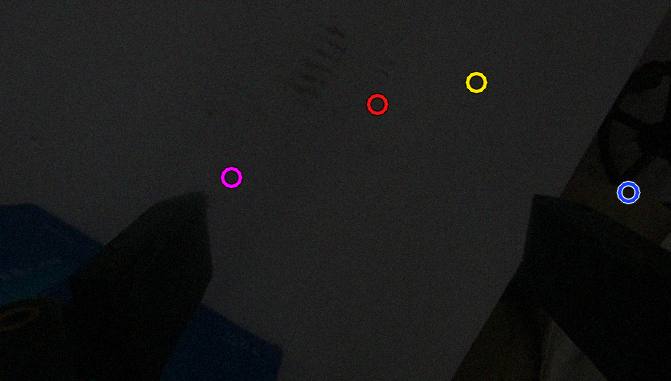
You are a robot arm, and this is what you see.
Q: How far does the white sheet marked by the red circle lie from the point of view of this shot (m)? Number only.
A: 0.333
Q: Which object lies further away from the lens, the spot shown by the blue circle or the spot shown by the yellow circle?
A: spot shown by the blue circle
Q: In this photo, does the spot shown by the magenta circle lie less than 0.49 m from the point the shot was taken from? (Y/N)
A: Y
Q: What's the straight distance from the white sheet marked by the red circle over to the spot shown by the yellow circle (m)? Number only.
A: 0.086
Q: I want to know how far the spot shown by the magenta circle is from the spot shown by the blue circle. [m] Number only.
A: 0.444
